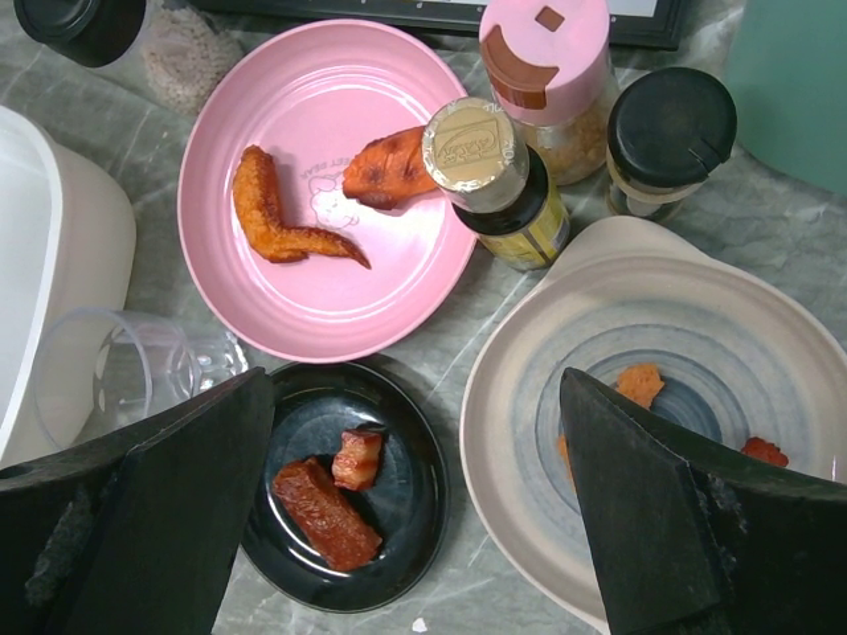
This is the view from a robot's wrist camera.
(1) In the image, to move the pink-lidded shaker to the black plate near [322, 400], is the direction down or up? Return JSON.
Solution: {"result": "down"}
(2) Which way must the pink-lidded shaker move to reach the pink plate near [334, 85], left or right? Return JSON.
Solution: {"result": "left"}
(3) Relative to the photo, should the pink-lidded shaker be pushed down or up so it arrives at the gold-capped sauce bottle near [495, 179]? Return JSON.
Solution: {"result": "down"}
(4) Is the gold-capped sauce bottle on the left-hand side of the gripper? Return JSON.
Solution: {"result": false}
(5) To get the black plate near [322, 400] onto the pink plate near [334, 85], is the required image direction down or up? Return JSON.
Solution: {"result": "up"}
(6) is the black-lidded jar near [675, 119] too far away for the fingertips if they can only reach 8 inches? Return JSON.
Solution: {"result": false}
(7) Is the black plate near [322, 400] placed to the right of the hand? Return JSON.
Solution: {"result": false}
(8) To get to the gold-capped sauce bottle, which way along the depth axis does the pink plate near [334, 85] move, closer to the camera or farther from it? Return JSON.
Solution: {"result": "closer"}
